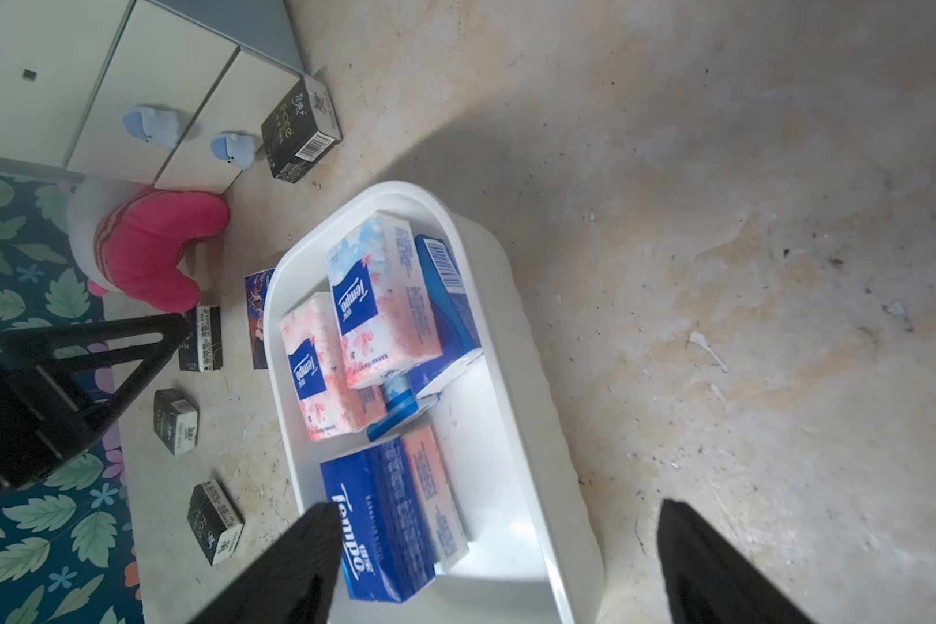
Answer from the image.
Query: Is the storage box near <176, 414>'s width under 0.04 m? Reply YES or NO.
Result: NO
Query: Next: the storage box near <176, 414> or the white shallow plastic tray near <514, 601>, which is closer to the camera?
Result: white shallow plastic tray
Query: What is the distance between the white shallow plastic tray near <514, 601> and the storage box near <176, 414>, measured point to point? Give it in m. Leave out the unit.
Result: 0.411
